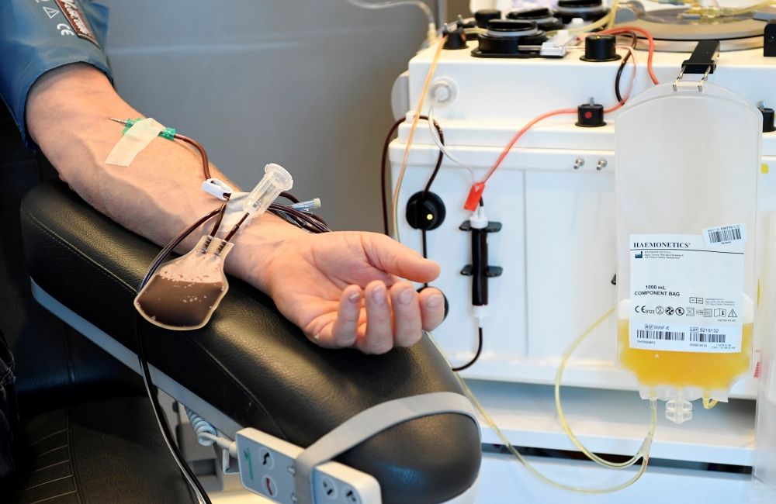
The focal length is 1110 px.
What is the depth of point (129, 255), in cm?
77.7
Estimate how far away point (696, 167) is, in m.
0.895
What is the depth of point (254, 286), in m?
0.784
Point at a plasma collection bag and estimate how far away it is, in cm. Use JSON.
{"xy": [687, 241], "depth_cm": 88.2}
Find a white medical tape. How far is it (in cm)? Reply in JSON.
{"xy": [134, 142], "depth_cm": 88.7}
